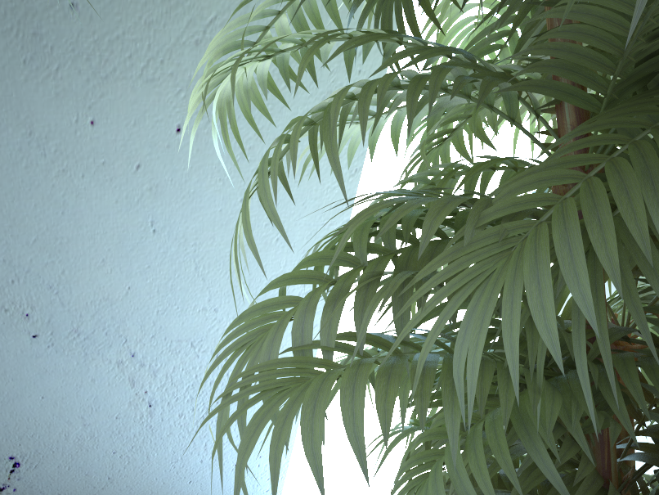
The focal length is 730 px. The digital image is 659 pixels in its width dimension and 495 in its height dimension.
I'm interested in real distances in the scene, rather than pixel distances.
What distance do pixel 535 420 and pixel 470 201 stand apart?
0.16m

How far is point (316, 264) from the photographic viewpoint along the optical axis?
0.56 m

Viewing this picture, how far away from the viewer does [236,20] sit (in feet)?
2.56

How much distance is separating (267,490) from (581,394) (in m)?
2.00

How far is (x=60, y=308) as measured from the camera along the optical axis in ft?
5.40

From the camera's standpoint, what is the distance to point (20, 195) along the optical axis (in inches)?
56.5

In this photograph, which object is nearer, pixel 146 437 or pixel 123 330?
pixel 123 330

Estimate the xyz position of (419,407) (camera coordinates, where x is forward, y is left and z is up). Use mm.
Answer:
(438, -54, -97)

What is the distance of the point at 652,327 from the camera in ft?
2.61

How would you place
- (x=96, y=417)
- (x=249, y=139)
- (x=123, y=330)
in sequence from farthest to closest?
(x=96, y=417) > (x=123, y=330) > (x=249, y=139)

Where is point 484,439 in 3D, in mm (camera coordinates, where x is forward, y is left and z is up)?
(670, -144, -178)

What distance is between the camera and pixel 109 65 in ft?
4.31

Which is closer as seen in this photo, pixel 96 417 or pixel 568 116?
pixel 568 116

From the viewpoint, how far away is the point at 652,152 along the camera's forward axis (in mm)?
461

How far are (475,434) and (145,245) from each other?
3.90ft

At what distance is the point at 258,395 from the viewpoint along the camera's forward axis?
1.54 ft

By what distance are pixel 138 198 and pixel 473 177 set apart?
93 cm

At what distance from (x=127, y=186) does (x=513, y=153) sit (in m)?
0.78

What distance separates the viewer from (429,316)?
0.61m

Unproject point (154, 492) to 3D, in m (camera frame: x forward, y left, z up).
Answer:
(2.20, 0.54, -0.75)

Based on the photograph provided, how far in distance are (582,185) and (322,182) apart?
1162 mm

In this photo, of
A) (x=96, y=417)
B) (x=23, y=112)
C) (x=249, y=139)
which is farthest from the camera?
(x=96, y=417)

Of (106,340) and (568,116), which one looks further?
(106,340)
